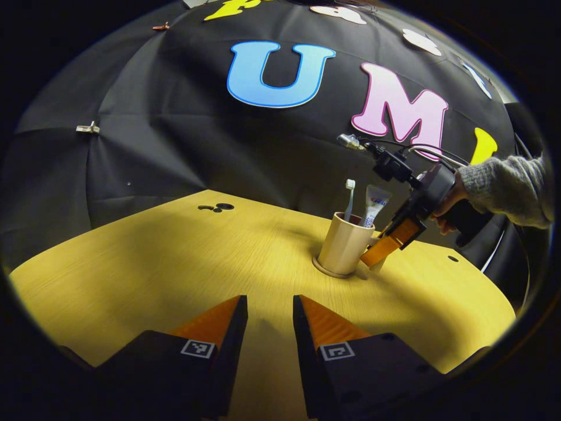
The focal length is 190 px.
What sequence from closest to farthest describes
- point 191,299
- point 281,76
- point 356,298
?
1. point 191,299
2. point 356,298
3. point 281,76

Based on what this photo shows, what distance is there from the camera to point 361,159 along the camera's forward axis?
51.3 centimetres

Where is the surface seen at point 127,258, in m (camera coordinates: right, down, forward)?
(-0.234, 0.083, 0.207)

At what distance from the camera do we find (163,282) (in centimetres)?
19.5

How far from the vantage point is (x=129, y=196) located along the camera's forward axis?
0.525m

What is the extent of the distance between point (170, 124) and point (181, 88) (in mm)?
163

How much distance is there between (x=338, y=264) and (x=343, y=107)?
1.554 feet

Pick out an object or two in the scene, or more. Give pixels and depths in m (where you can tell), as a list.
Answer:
- toothbrush (348, 211)
- cup (342, 251): 0.300 m
- coaster (323, 270): 0.312 m
- sleeve (508, 188)

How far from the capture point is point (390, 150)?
47.7 cm

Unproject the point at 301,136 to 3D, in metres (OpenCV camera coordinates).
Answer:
(0.062, -0.247, 0.511)

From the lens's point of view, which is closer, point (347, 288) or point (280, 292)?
point (280, 292)

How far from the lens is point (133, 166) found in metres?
0.497

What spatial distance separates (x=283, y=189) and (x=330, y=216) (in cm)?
19.2

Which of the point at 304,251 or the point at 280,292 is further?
the point at 304,251

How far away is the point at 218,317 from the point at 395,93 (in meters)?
0.699

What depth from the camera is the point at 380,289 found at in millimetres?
279

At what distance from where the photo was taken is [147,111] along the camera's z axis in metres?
0.451

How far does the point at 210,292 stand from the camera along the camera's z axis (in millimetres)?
208
